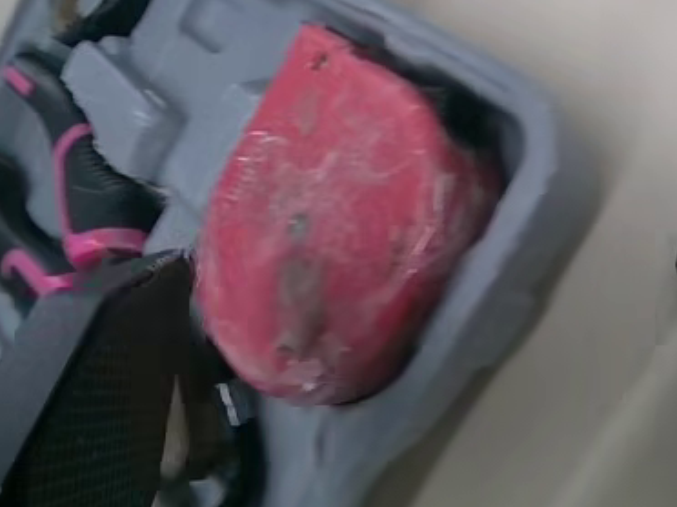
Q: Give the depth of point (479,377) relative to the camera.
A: 111 millimetres
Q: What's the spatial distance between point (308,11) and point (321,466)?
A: 85 millimetres
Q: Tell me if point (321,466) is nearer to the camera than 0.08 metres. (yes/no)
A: No
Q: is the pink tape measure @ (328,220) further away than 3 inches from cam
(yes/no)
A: Yes
